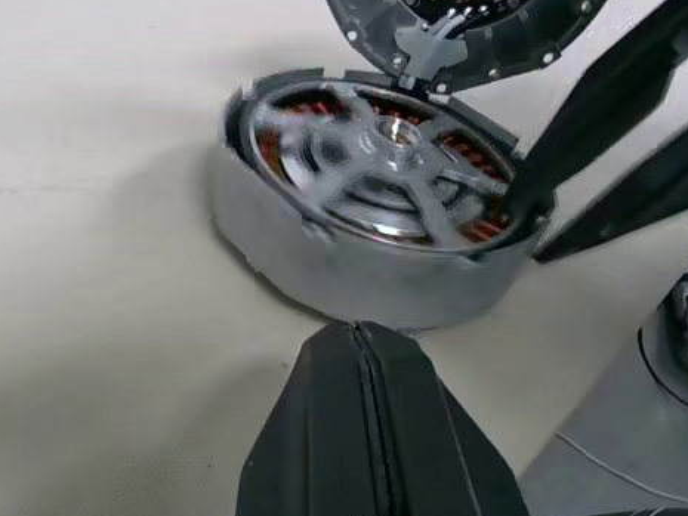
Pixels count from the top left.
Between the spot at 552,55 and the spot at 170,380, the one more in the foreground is the spot at 170,380.
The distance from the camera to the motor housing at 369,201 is 0.152 metres.
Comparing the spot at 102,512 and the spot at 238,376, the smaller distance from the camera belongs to the spot at 102,512.
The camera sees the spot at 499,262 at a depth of 0.153 metres.
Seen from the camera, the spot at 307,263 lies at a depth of 0.143 metres.
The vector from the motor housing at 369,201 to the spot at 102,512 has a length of 0.095 metres.
